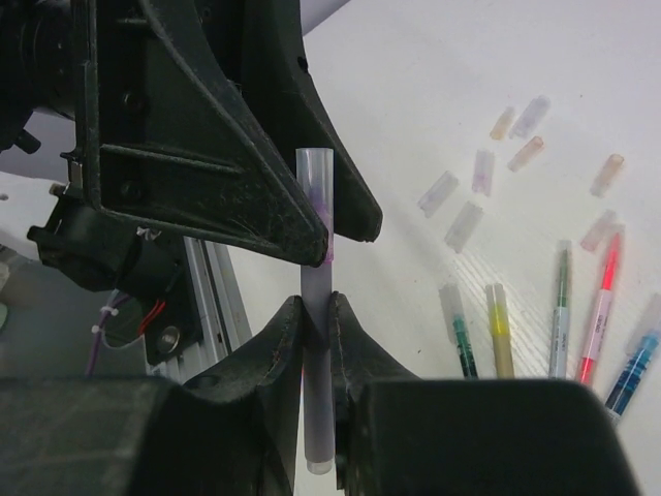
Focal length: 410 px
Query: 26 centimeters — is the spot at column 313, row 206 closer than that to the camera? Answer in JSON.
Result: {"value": true}
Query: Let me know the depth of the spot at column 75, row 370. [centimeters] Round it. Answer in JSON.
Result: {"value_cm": 48}
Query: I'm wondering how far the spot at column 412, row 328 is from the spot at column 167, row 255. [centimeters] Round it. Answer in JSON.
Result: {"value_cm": 29}
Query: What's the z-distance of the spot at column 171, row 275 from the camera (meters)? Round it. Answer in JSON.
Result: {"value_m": 0.46}
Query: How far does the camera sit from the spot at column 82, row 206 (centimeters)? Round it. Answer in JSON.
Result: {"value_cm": 37}
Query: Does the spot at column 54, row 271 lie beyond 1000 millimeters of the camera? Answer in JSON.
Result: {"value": false}
